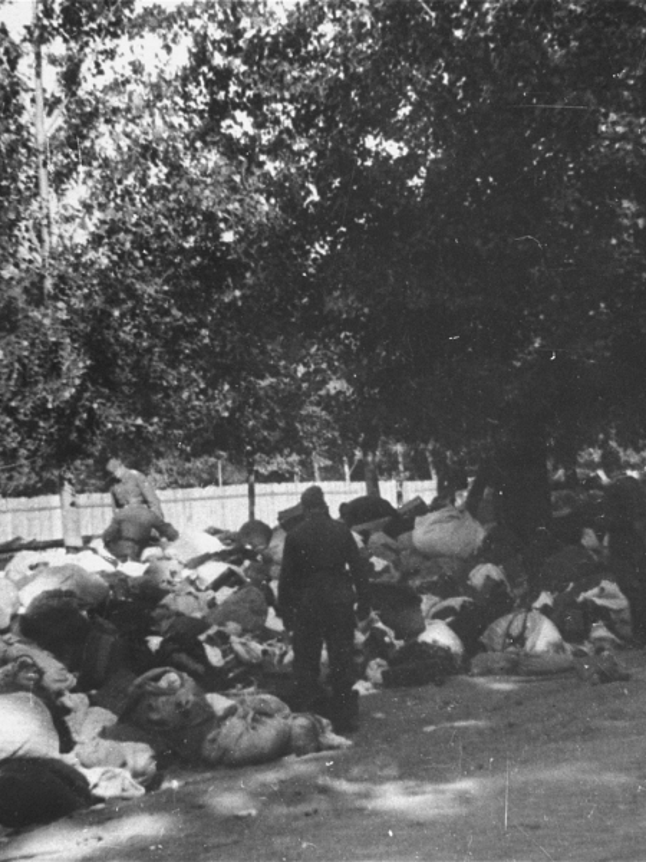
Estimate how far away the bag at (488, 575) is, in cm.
1078.1
